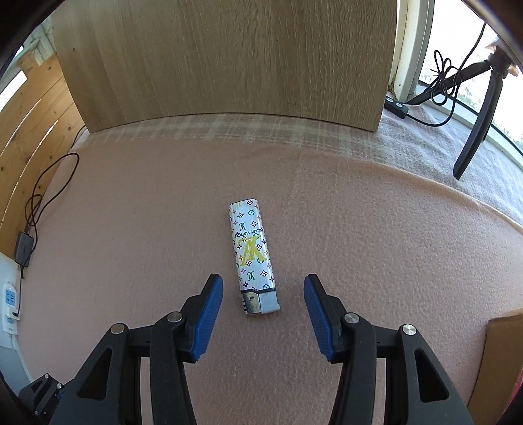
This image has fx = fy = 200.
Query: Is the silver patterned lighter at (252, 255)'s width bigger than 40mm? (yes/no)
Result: No
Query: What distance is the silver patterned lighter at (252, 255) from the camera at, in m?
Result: Around 0.132m.
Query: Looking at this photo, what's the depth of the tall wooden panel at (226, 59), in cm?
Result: 15.4cm from the camera.
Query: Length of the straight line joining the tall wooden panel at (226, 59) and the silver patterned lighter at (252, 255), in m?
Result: ~0.198m
